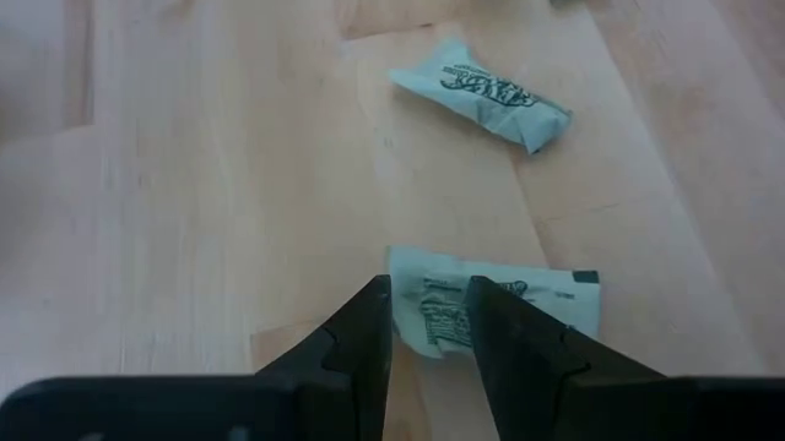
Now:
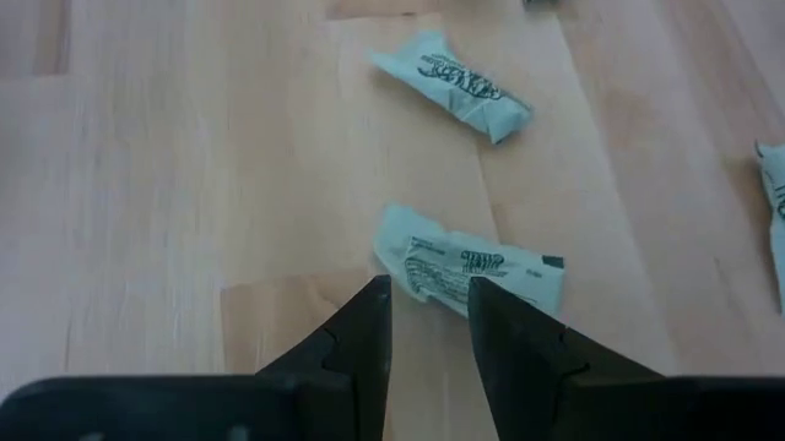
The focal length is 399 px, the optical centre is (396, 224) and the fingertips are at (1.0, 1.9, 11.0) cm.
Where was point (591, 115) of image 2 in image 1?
[638, 112]
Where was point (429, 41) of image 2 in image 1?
[451, 51]
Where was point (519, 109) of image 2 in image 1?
[556, 114]
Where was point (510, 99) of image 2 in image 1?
[545, 104]
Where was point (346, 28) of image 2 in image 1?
[362, 48]
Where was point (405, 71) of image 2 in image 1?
[427, 86]
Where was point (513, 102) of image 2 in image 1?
[548, 107]
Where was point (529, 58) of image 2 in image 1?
[561, 56]
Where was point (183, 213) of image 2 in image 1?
[207, 255]
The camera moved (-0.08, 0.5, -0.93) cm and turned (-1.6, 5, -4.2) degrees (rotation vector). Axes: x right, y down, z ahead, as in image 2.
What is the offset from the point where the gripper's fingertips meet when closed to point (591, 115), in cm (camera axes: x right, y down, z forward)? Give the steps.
Same point in image 1: (638, 112)
Lens distortion: small
Corrected for the turn = (638, 112) rotated by (1.6, -5, 4.2) degrees = (602, 122)
Shift in x = 602 - 591 = 11 px
Pixels from centre = 602 - 396 = 206 px
Depth = (focal length * move right - pixels from centre * move ahead) / shift = (399 * (-0.08) - 206 * (-0.93)) / 11 = (-31.92 - (-191.58)) / 11 = 159.66 / 11 = 14.5 cm
Right of the camera = (x - centre x) * depth / focal length = (591 - 396) * 14.5 / 399 = 7.1 cm
Down from the camera = (y - centre y) * depth / focal length = (115 - 224) * 14.5 / 399 = -4.0 cm
Offset = (right, down, depth) - fingertips = (7.1, -4.0, 14.5) - (1.0, 1.9, 11.0) = (6.1, -5.9, 3.5) cm
Between the fingers? no
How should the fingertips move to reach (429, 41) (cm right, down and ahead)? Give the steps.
Same point in image 1: (451, 51)
Lens distortion: small
Corrected for the turn = (451, 51) rotated by (1.6, -5, 4.2) degrees = (429, 43)
Shift in y = 43 - 41 = 2 px, too small to triangulate
Depth by eye: about 14.5 cm
Right of the camera = (x - centre x) * depth / focal length = (429 - 396) * 14.5 / 399 = 1.2 cm
Down from the camera = (y - centre y) * depth / focal length = (41 - 224) * 14.5 / 399 = -6.7 cm
Offset = (right, down, depth) - fingertips = (1.2, -6.7, 14.5) - (1.0, 1.9, 11.0) = (0.2, -8.6, 3.5) cm
Between the fingers? no
